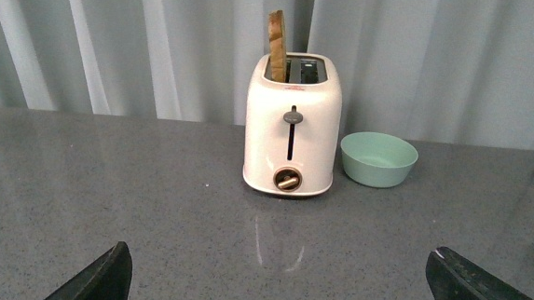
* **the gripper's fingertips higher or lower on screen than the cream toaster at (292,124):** lower
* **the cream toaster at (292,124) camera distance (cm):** 46.8
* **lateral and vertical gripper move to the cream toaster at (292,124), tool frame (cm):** right: 5.4, down: 10.5
